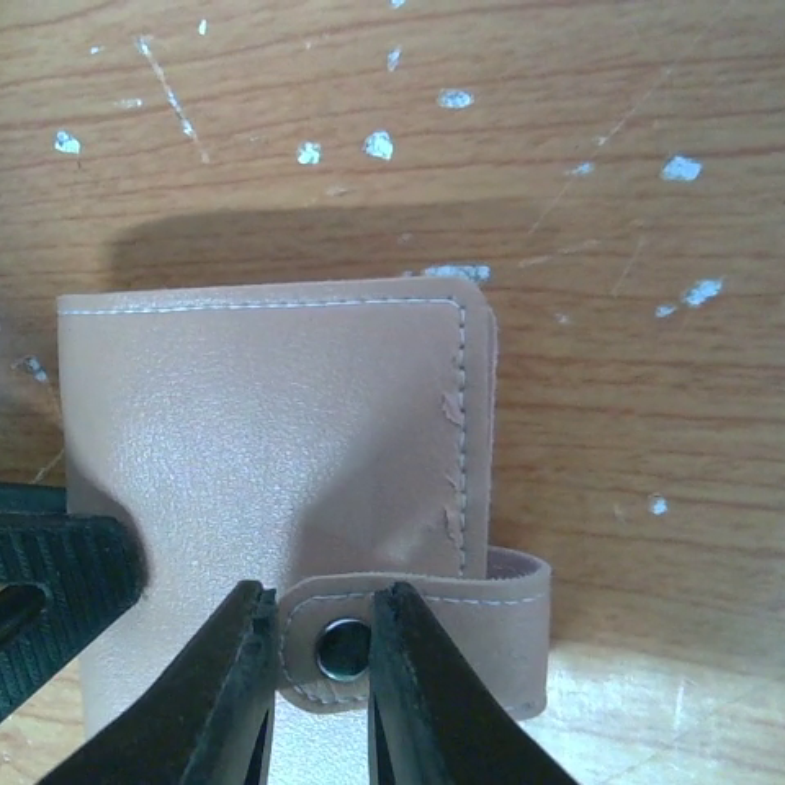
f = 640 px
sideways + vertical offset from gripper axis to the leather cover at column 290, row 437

It's 6 mm to the left and 21 mm up in the gripper's frame.

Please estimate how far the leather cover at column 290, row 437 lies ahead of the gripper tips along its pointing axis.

Roughly 13 mm ahead of the tips.

